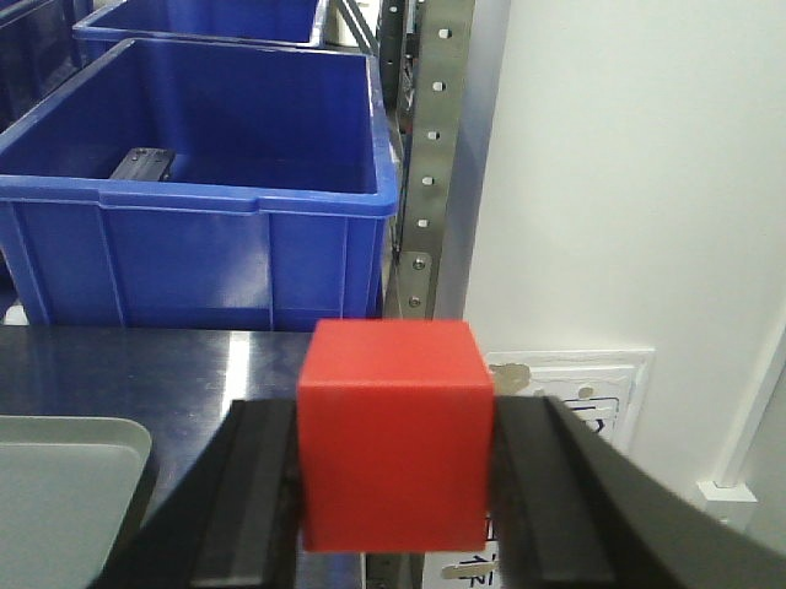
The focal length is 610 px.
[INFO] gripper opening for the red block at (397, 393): 3.2 centimeters
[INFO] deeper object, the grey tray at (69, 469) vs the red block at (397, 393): The grey tray
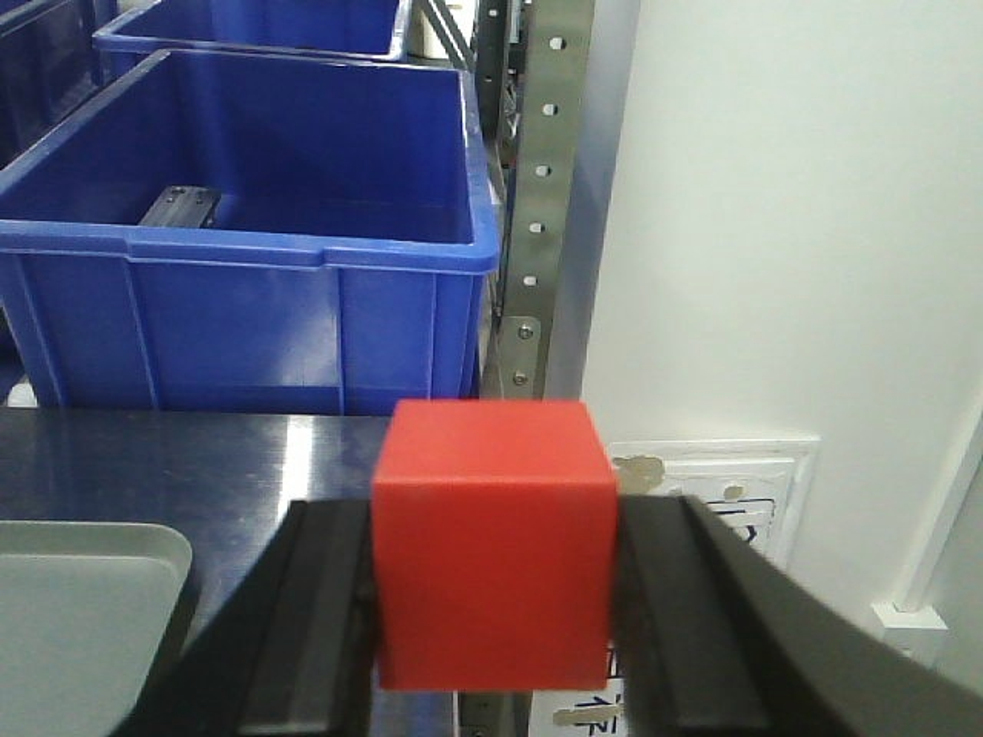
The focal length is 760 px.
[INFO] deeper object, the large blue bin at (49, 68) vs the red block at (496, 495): The large blue bin
